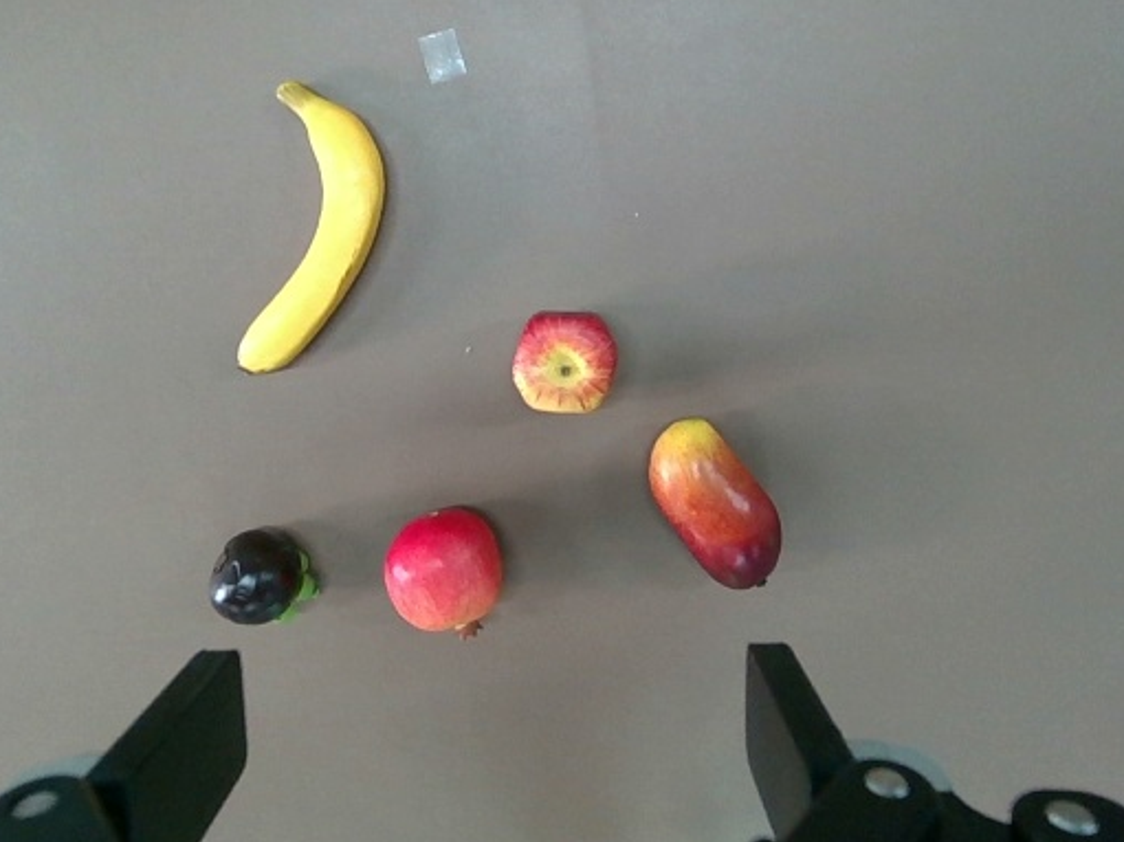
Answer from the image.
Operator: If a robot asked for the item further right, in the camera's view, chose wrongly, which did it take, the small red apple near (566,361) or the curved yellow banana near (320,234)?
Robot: the curved yellow banana
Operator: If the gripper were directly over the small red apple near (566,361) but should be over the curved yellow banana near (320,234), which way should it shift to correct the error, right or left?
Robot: left
